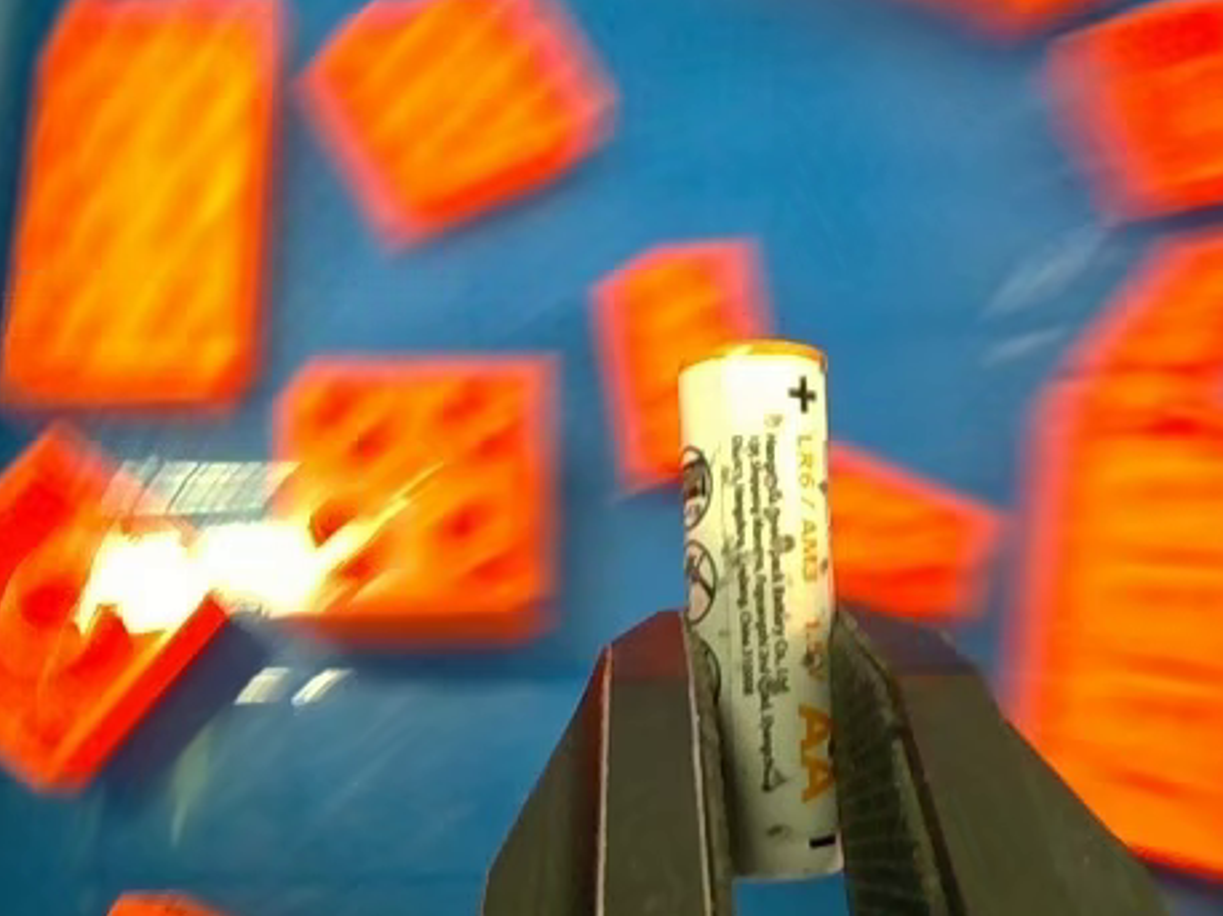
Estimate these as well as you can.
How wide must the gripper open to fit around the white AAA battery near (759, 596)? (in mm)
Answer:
Best guess: 13 millimetres.
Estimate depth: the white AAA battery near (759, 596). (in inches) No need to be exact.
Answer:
4 inches.
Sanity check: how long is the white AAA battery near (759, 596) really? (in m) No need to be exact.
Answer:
It's about 0.05 metres long.
